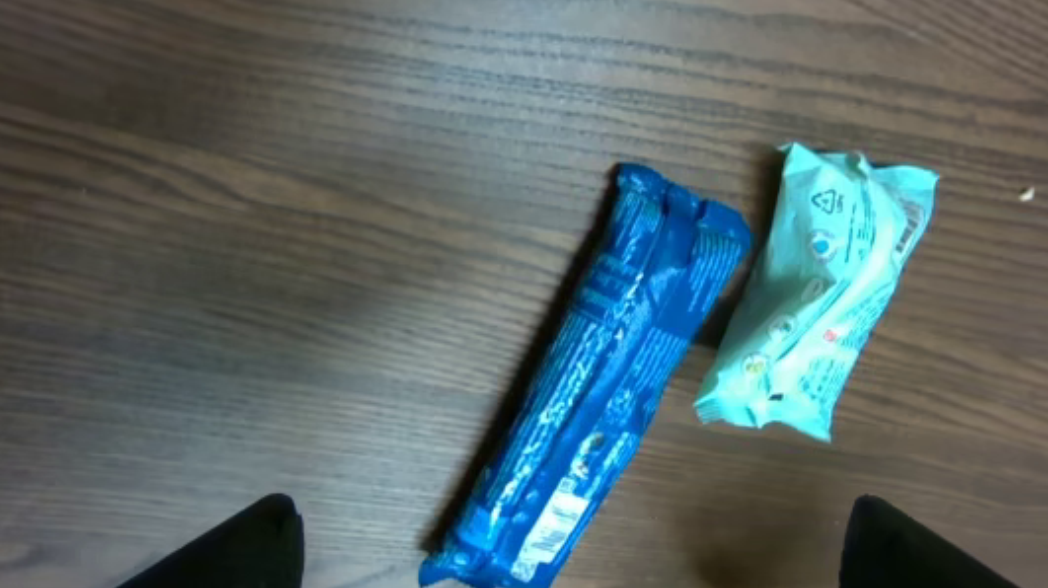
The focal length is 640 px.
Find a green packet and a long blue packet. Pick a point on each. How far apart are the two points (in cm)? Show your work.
Green packet: pixel (851, 208), depth ≈ 24.4 cm
Long blue packet: pixel (675, 237), depth ≈ 24.4 cm
Difference in the image plane ≈ 6.8 cm
Depth difference = 24.4 − 24.4 = 0.0 cm
Total distance = √(difference in the image plane² + depth difference²) = √(6.8² + 0.0²) = 6.8 cm
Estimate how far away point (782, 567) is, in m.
0.355
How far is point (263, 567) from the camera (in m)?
0.084
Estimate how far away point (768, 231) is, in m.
0.280
